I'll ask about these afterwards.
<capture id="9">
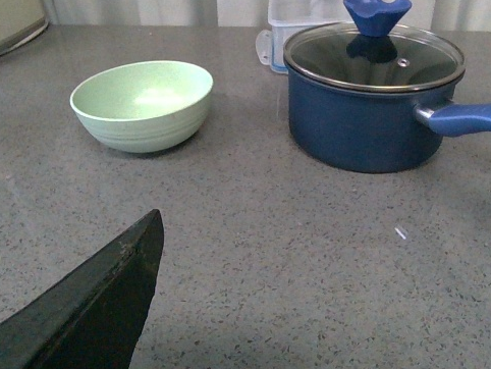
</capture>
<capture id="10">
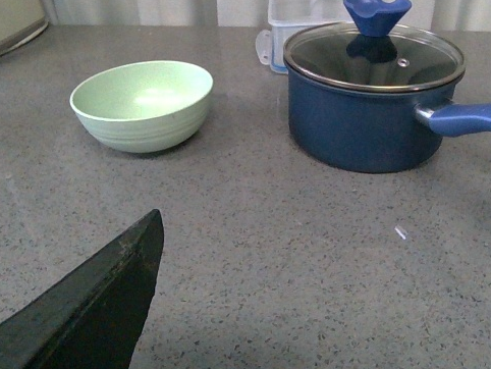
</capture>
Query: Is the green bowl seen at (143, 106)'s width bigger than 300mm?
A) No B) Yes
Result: A
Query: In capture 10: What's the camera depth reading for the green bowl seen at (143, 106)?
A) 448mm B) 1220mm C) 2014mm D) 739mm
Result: A
